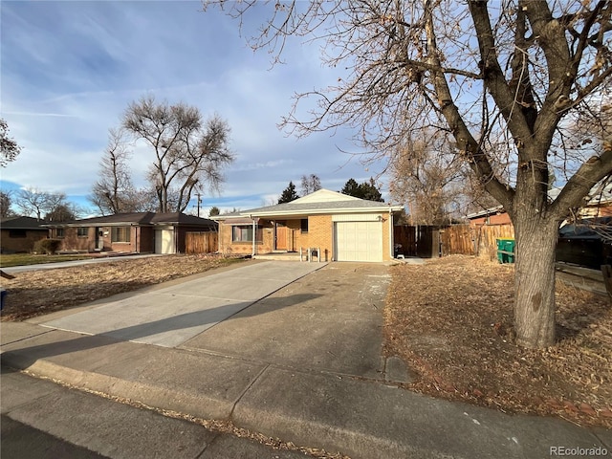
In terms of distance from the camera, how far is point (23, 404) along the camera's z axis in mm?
3059

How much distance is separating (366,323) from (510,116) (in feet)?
12.4

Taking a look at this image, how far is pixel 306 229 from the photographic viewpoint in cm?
1883

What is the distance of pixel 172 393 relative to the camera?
3096 mm

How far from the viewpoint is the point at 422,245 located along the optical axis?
21016 mm

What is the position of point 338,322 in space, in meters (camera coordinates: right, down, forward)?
(0.60, 1.70, 5.38)

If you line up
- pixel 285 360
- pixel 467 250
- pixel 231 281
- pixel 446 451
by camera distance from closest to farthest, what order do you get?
pixel 446 451, pixel 285 360, pixel 231 281, pixel 467 250

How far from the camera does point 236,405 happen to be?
2838 mm

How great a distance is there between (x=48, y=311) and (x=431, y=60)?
28.9 feet

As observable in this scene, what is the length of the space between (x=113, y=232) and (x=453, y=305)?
1132 inches

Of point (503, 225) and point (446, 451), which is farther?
point (503, 225)

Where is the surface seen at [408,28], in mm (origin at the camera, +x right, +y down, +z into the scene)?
(1493, -2923, 4285)

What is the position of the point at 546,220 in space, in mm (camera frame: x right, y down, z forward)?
(2945, -111, 3613)

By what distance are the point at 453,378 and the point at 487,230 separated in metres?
15.1

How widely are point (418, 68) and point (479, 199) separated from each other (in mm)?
2934

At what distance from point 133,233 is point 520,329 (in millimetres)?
27838

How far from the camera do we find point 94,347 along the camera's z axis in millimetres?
4367

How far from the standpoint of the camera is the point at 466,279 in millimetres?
8773

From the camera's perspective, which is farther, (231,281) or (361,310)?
(231,281)

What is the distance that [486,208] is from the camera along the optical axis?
456cm

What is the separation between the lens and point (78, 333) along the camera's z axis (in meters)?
4.99

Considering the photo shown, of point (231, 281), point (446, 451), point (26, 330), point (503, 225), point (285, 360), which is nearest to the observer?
point (446, 451)
